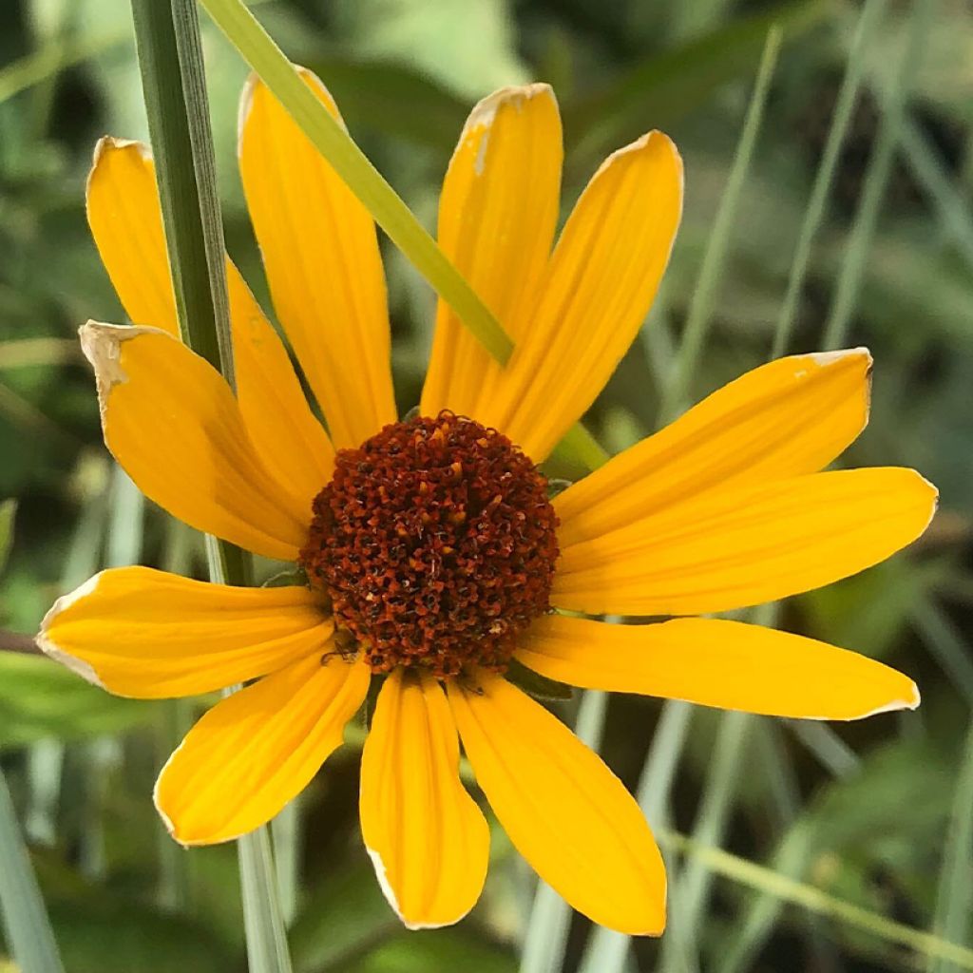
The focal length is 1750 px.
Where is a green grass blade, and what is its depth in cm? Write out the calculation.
Pixel: (720, 238)
Edges: (671, 419), (778, 28)
Apparent size = √((778 - 671)² + (419 - 28)²) = 405 px
Actual size ≈ 3.2 cm
Depth = focal length × actual size / apparent size = 1750 × 3.2 / 405 = 13.8 cm
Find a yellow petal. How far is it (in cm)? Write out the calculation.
Pixel: (718, 667)
Edges: (523, 641), (917, 691)
Apparent size = √((917 - 523)² + (691 - 641)²) = 397 px
Actual size ≈ 2.7 cm
Depth = focal length × actual size / apparent size = 1750 × 2.7 / 397 = 11.9 cm
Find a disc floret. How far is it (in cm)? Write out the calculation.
Pixel: (435, 545)
Edges: (429, 417), (439, 677)
Apparent size = √((439 - 429)² + (677 - 417)²) = 260 px
Actual size ≈ 1.9 cm
Depth = focal length × actual size / apparent size = 1750 × 1.9 / 260 = 12.8 cm
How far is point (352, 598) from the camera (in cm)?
12.5
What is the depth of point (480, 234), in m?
0.13
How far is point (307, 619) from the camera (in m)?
0.12
